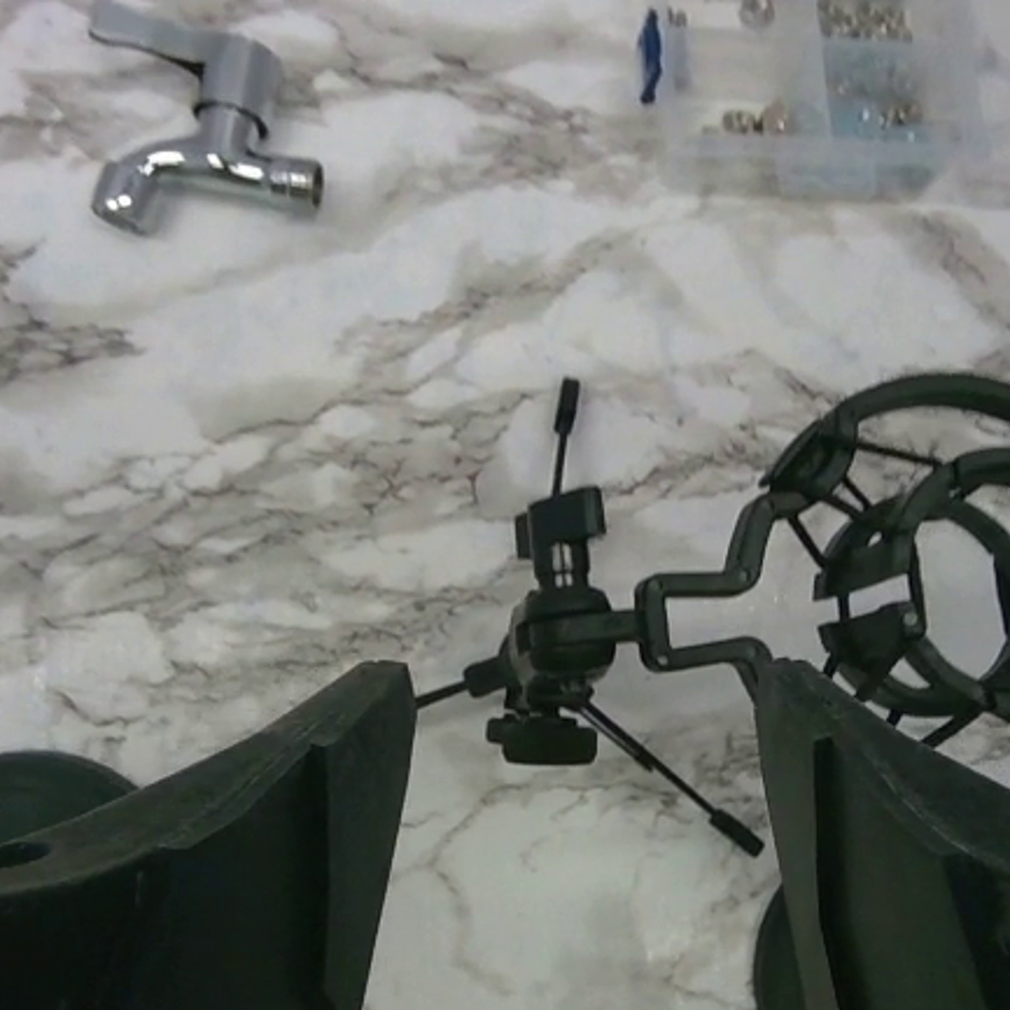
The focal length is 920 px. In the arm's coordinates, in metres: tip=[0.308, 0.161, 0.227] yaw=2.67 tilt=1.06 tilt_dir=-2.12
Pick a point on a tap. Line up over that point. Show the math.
Tap: pixel (239, 71)
Going straight down, the gripper lands at: (570, 694)
Offset right in the image ≈ -0.116 m
Offset up in the image ≈ 0.245 m
Image right, in the arm's axes = (cos(yaw), sin(yaw)) = (cos(2.67), sin(2.67)) = (-0.891, 0.454)
Image up, in the arm's axes = (-sin(yaw), cos(yaw)) = (-0.454, -0.891)
Move = offset right × image right + offset up × image up = -0.116 × (-0.891, 0.454) + 0.245 × (-0.454, -0.891) = (-0.008, -0.271) m
Target = tip + move = (0.308, 0.161) + (-0.008, -0.271) = (0.300, -0.110) m
Distance to move = √((-0.008)² + (-0.271)²) = 0.271 m
Lined up already (within 0.02 m)? 0.271 ≥ 0.02, so no
